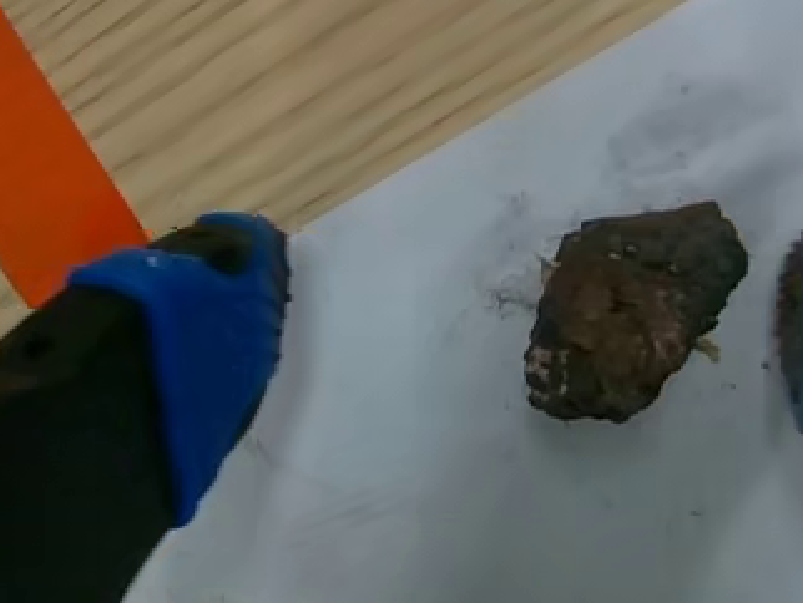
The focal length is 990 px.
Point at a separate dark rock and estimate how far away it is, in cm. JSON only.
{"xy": [642, 285], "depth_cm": 10.2}
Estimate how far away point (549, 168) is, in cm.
11.8
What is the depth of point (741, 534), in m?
0.124
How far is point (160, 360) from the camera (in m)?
0.102
